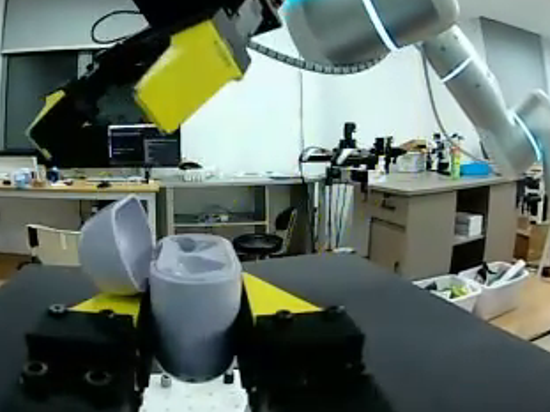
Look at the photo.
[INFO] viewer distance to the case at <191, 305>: 0.3 feet
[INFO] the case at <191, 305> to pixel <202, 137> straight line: 9.4 feet
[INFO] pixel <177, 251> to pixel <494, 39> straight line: 15.3 feet
